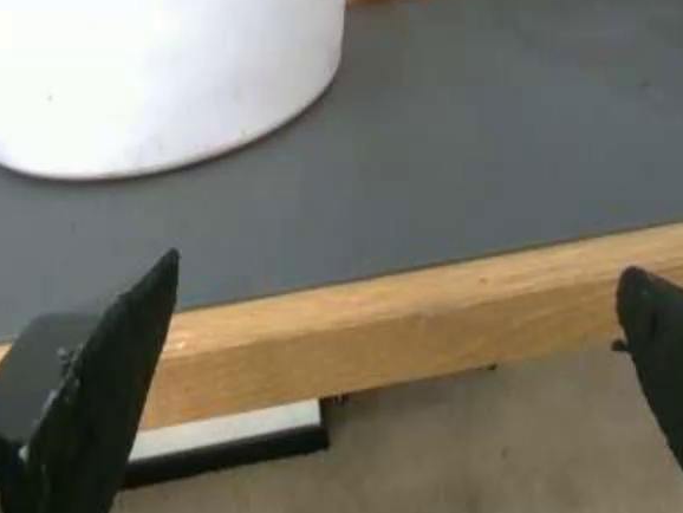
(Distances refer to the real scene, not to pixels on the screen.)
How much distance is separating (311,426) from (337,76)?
0.976m

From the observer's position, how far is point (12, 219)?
0.749 ft

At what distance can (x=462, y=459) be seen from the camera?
3.926ft

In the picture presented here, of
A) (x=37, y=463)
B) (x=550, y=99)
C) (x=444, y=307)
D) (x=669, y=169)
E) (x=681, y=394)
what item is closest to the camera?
(x=37, y=463)

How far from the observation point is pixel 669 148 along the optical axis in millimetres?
232

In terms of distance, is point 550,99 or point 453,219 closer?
point 453,219

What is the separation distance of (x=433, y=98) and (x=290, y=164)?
8.1 centimetres

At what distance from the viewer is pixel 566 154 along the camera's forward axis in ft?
0.771

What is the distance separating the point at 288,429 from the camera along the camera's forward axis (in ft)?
3.978

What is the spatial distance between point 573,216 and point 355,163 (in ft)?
0.287

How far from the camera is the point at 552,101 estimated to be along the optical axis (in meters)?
0.270

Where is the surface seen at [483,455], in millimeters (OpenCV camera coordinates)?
(302, 316, 1197)

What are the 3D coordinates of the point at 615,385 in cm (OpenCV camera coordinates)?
(62.7, 22.3, 129.3)

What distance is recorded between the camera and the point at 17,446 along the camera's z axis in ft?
0.249

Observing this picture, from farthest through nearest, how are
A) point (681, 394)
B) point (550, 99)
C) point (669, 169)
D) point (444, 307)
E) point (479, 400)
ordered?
point (479, 400) > point (550, 99) > point (669, 169) > point (444, 307) > point (681, 394)

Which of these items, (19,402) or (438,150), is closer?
(19,402)

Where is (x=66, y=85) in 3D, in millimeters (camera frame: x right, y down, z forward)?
(-101, -47, 215)

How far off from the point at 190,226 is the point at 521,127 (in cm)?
14.5

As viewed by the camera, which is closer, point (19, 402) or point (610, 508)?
point (19, 402)

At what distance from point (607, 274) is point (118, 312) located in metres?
0.148

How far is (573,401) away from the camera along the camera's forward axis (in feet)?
4.182

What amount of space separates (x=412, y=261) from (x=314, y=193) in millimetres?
52

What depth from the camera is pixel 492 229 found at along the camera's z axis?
0.202 m
